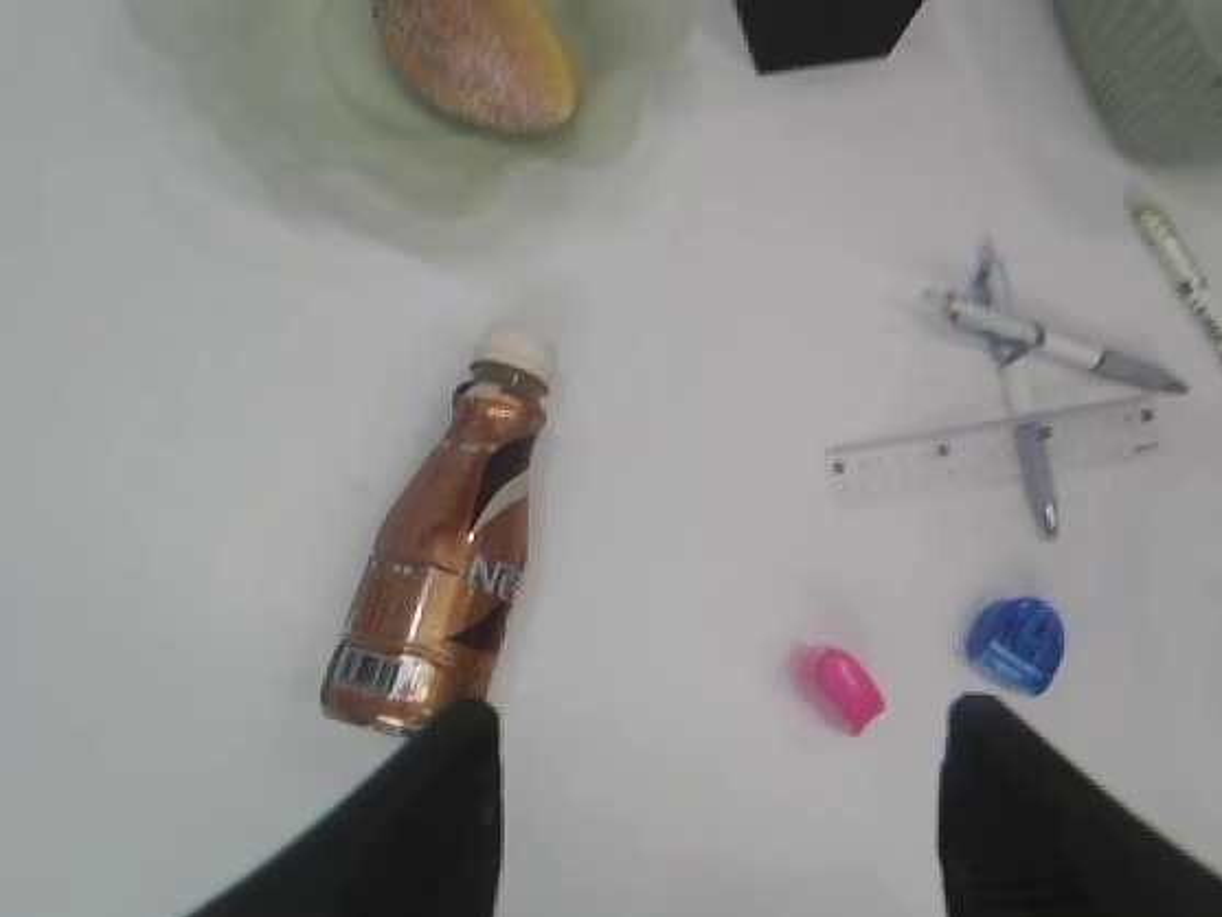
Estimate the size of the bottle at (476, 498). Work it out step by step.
Physical size ~ 15.9 cm
Edge pixels: (388, 731), (537, 340)
Size in pixels = sqrt((537 - 388)**2 + (731 - 340)**2) = 418 px
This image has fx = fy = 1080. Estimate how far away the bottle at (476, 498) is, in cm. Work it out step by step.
Depth = focal length * physical size / size in pixels = 1080 * 15.9 / 418 = 41.1 cm
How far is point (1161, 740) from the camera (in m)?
0.497
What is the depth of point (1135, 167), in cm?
55.9
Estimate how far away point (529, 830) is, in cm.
43.2
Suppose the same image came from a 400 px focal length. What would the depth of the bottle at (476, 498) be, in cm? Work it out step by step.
Depth = focal length * physical size / size in pixels = 400 * 15.9 / 418 = 15.2 cm
